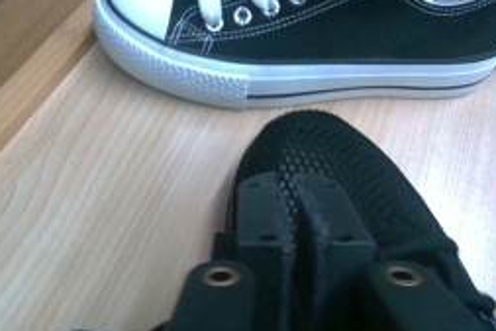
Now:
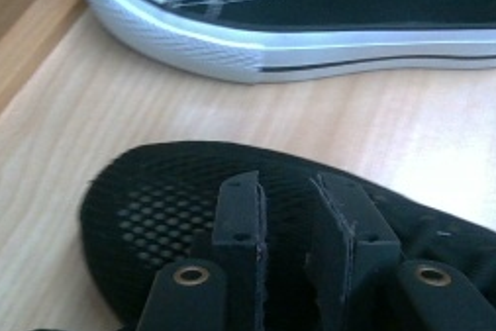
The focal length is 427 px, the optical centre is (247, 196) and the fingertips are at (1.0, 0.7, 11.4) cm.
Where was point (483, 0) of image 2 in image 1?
[435, 40]
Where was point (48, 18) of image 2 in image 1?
[61, 51]
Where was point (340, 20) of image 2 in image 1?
[314, 55]
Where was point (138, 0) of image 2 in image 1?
[142, 37]
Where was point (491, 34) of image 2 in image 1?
[444, 68]
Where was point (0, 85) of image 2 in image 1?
[18, 107]
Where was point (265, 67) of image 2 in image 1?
[251, 95]
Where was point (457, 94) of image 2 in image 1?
[417, 120]
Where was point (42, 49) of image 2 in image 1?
[55, 78]
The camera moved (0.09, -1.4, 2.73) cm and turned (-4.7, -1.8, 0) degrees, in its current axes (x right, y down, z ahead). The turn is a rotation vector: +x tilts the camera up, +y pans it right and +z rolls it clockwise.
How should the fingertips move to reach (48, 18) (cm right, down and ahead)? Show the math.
Match in image 1: (61, 51)
Lens distortion: small
Without the rotation = (61, 51) rotated by (4.7, 1.8, 0) degrees = (71, 13)
Shift in x = 71 - 48 = 23 px
Pixels from centre = 71 - 247 = -176 px
Depth = (focal length * move right - pixels from centre * move ahead) / shift = (427 * 0.09 - (-176) * 2.73) / 23 = (38.43 - (-480.48)) / 23 = 518.91 / 23 = 22.6 cm
Right of the camera ~ -10.6 cm
Down from the camera ~ -9.5 cm
From the fingertips = (right, down, depth) - fingertips = (-10.6, -9.5, 22.6) - (1.0, 0.7, 11.4) = (-11.6, -10.2, 11.2) cm
If I closed now, would that point be between the fingertips? no
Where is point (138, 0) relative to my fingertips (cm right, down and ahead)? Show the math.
Match in image 1: (142, 37)
Lens distortion: small
Without the rotation = (142, 37) rotated by (4.7, 1.8, 0) degrees = (153, -3)
Shift in x = 153 - 138 = 15 px
Pixels from centre = 153 - 247 = -94 px
Depth = (focal length * move right - pixels from centre * move ahead) / shift = (427 * 0.09 - (-94) * 2.73) / 15 = (38.43 - (-256.62)) / 15 = 295.05 / 15 = 19.7 cm
Right of the camera = (x - centre x) * depth / focal length = (138 - 247) * 19.7 / 427 = -5.0 cm
Down from the camera = (y - centre y) * depth / focal length = (0 - 196) * 19.7 / 427 = -9.0 cm
From the fingertips = (right, down, depth) - fingertips = (-5.0, -9.0, 19.7) - (1.0, 0.7, 11.4) = (-6.0, -9.7, 8.3) cm
If I closed now, would that point be between the fingertips? no
